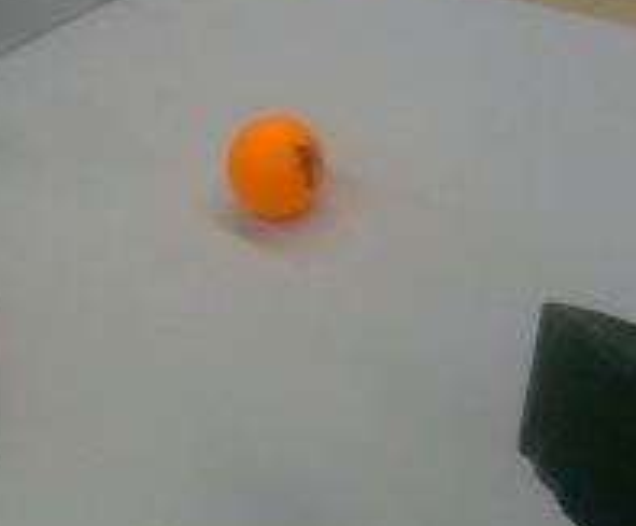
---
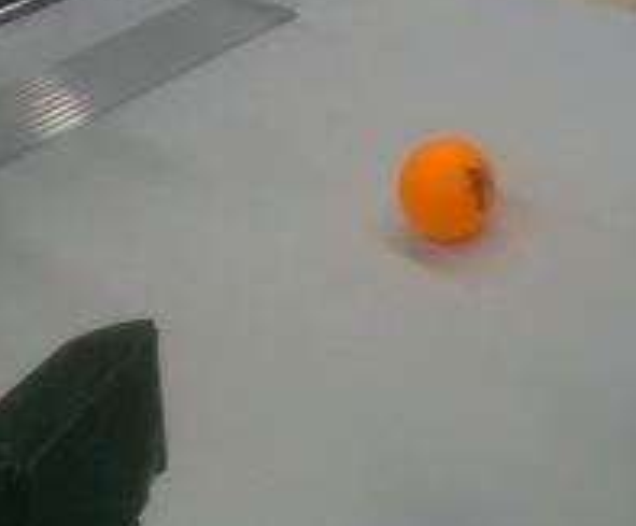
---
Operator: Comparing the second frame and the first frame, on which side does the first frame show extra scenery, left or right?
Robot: right
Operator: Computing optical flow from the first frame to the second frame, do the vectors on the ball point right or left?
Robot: right
